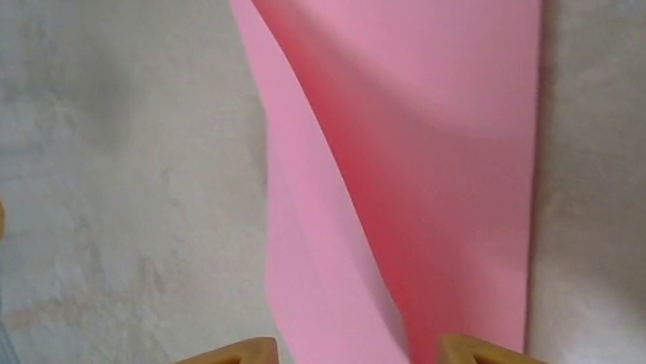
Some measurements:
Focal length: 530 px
Distance and direction, both horizontal and vertical, from the gripper's aim to the paper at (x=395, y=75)? Report lengths in mm.

8 right, 34 up

Does the TCP fall short of the paper after 30 mm along its heading? True or false?

True

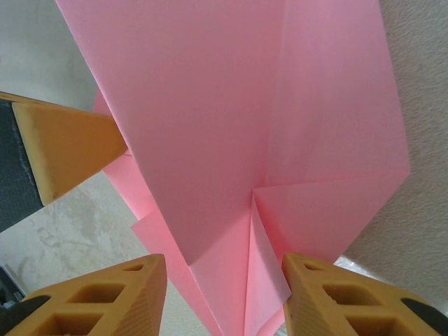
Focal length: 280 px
Distance and direction, both horizontal and vertical, from the gripper's aim to the paper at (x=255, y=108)? Report lengths in mm.

10 right, 48 up

Does the TCP fall short of the paper after 40 mm along its heading? True or false?

False

